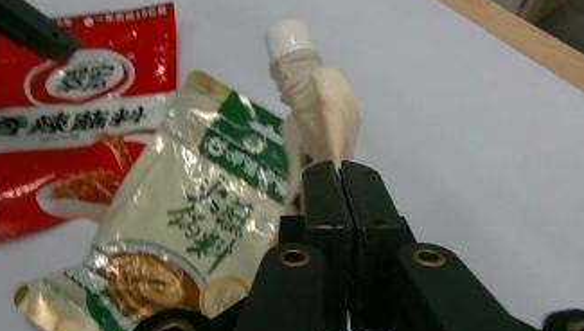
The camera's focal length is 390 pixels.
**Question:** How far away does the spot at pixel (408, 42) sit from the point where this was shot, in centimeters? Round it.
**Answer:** 38

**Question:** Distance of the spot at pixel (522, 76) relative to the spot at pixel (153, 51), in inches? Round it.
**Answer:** 13

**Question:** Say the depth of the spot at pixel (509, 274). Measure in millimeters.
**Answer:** 246

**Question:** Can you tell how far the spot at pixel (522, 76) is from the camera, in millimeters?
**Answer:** 355

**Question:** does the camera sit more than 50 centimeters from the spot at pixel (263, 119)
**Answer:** No

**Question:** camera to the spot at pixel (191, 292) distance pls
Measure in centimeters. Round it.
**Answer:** 21

